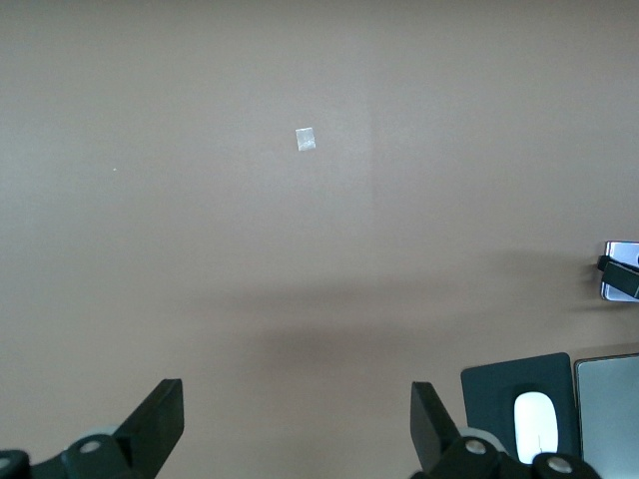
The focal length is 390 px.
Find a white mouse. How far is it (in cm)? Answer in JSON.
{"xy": [535, 422], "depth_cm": 55.9}
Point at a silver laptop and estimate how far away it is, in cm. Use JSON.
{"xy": [609, 393], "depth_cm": 56.1}
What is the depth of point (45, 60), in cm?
54.0
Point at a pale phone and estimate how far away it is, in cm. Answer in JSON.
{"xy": [624, 251], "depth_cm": 54.1}
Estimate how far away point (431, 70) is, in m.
0.528
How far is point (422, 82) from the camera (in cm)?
53.0
